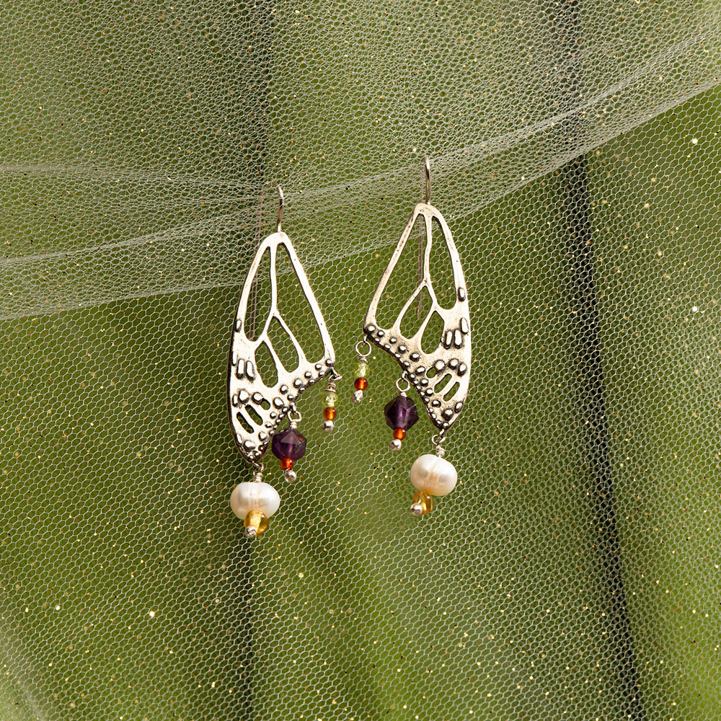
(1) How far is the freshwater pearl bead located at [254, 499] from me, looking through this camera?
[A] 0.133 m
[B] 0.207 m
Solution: B
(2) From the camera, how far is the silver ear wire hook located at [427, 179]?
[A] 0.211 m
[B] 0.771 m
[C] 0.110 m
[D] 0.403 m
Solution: A
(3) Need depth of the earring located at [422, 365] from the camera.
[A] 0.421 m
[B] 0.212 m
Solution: B
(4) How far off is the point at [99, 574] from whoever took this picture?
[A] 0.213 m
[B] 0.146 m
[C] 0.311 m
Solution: A
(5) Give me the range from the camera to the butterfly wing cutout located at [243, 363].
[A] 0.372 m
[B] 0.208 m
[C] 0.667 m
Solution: B
